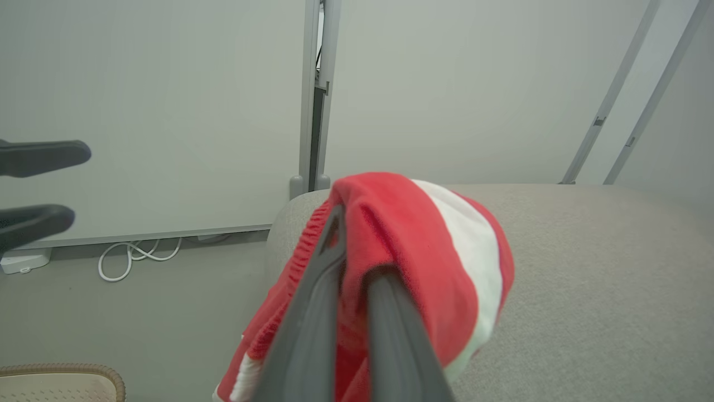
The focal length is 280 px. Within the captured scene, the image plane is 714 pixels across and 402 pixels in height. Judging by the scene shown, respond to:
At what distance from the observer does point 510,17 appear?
728mm

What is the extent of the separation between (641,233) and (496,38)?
599 millimetres

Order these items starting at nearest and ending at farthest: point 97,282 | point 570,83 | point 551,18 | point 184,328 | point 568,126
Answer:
1. point 184,328
2. point 97,282
3. point 551,18
4. point 570,83
5. point 568,126

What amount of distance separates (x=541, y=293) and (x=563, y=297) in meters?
0.023

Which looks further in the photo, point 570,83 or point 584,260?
point 570,83

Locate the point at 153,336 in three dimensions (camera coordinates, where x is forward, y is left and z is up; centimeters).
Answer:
(57.3, 43.3, -29.7)

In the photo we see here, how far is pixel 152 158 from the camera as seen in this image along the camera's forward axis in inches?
25.35

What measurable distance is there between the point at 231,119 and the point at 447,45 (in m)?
0.589

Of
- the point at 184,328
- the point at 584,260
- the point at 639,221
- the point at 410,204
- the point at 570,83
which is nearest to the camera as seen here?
the point at 410,204

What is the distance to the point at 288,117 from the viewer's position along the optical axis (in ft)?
2.286

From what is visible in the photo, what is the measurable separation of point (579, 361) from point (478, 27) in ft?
2.587

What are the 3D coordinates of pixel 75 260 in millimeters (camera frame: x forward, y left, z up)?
(714, 765, -170)

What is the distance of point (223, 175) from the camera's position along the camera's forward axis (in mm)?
719

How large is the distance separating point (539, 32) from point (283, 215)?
0.898 meters

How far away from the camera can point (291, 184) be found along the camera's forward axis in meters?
0.790

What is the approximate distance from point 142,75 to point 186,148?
173mm

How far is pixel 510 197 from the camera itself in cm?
50.7

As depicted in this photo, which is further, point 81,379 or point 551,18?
point 551,18

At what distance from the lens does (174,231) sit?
75.1 centimetres

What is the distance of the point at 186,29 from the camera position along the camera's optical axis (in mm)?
544

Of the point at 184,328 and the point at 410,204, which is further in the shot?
the point at 184,328

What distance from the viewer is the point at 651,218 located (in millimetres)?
511

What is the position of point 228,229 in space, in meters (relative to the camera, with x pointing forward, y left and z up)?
(0.800, 0.370, -0.090)
